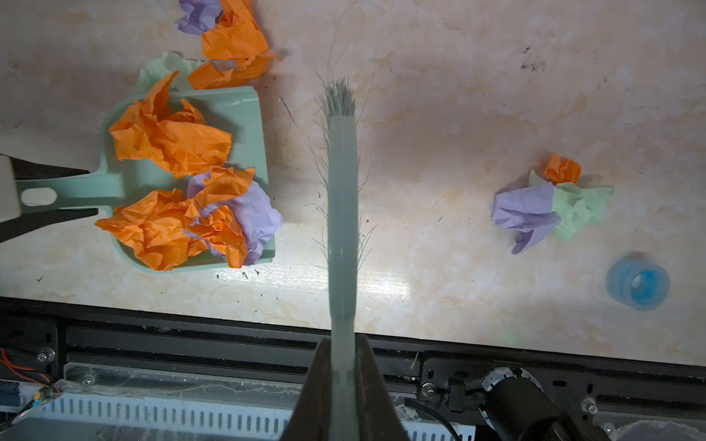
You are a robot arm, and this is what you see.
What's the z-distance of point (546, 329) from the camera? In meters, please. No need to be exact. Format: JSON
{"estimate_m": 0.28}
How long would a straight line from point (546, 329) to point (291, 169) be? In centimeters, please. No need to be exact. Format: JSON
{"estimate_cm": 34}
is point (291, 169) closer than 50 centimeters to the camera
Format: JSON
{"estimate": true}
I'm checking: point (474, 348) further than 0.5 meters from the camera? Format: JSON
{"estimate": false}
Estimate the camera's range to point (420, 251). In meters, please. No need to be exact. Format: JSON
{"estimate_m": 0.28}
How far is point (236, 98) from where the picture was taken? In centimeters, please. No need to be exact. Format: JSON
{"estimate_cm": 22}
